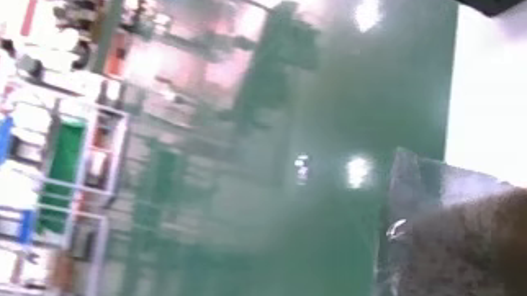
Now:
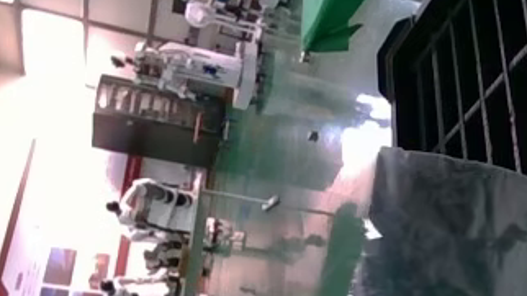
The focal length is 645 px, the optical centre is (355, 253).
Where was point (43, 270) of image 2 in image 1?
out of view
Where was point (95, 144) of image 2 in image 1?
out of view
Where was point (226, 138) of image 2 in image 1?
out of view
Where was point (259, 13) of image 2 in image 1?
out of view
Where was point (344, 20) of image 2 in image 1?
out of view
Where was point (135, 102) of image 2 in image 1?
out of view
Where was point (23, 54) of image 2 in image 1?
out of view
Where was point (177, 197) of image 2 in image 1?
out of view
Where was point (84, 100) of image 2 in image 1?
out of view
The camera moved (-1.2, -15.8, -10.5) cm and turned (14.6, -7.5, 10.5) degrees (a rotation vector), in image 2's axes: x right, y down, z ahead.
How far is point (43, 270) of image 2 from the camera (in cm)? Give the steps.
Match in image 1: out of view, so can't triangulate
Estimated depth ≈ 751.2 cm
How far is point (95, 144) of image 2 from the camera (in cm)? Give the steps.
Match in image 1: out of view, so can't triangulate
Estimated depth ≈ 812.2 cm
